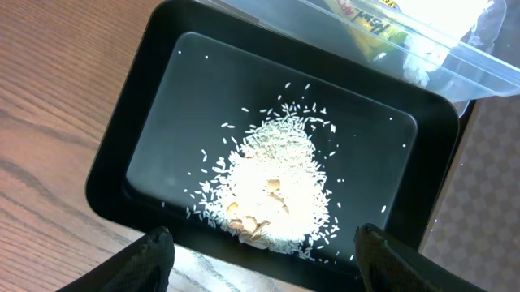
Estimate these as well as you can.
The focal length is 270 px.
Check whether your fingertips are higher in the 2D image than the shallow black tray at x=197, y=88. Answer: no
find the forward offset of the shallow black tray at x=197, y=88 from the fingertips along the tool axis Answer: about 17.3 centimetres
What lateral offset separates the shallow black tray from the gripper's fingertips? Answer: left: 5.9 centimetres
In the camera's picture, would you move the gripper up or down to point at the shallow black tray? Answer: up
